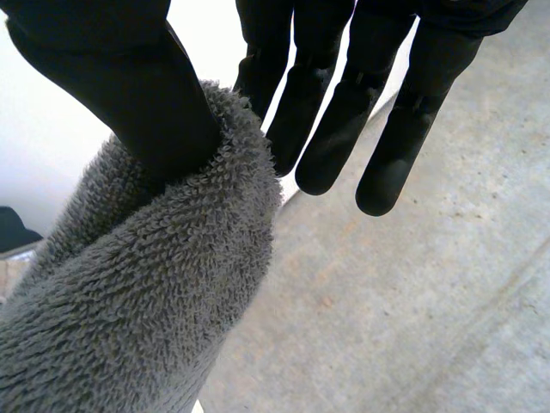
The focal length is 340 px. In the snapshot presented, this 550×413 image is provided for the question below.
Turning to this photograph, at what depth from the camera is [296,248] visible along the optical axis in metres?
0.94

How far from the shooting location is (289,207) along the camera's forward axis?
40.07 inches

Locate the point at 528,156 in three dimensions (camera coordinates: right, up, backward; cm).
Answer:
(59.8, 11.1, -78.2)

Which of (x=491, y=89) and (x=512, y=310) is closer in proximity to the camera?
(x=512, y=310)

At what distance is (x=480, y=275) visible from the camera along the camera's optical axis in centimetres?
70.6

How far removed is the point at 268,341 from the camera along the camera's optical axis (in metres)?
0.85

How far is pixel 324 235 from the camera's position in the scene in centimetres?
91.9

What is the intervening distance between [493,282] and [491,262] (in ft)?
0.14

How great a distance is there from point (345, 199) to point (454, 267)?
32.3 cm

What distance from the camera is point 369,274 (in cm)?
81.2

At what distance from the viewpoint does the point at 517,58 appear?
90.8cm

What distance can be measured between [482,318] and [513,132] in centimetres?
46.5

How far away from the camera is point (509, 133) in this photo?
0.82 m

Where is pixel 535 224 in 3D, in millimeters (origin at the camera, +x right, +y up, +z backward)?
(558, -43, -709)

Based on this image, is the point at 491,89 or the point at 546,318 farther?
the point at 491,89

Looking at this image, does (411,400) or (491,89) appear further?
(491,89)

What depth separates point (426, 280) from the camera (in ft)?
2.46

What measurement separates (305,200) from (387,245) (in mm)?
278

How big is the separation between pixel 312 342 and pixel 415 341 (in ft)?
0.75

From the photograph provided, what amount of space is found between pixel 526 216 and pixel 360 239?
0.36m

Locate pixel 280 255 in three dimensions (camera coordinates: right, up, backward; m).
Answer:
(0.024, -0.146, -0.952)
